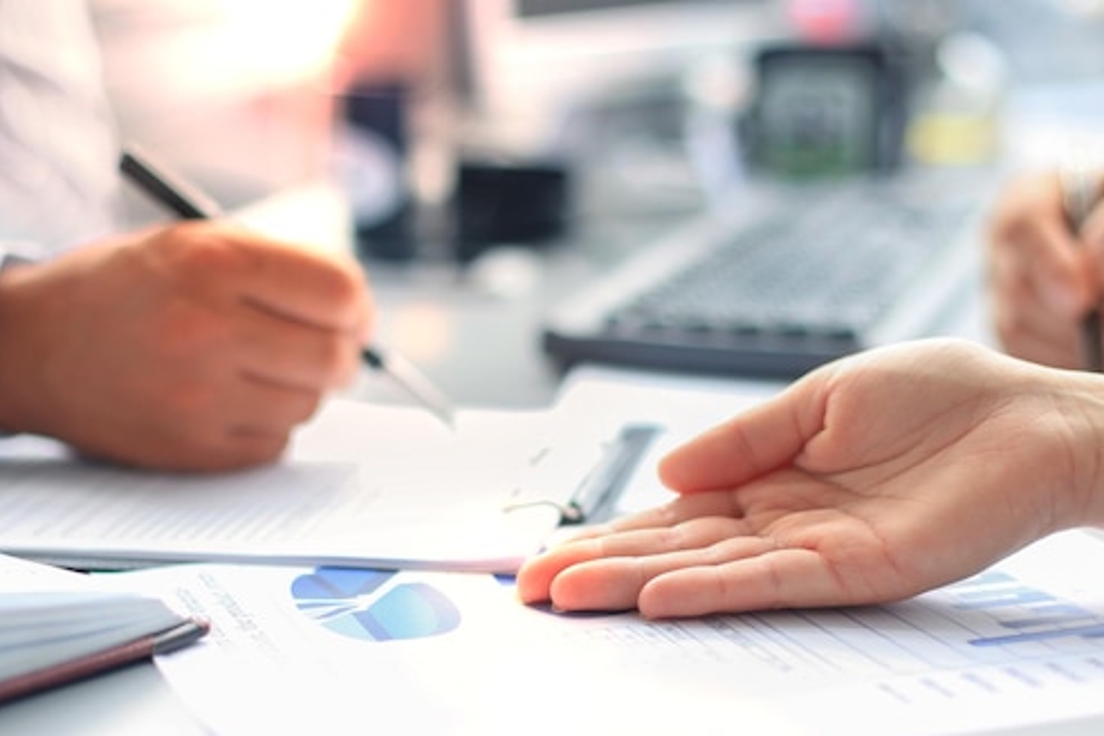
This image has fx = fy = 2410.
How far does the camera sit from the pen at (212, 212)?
82.3 cm.
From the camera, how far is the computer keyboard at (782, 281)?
99.3 cm.
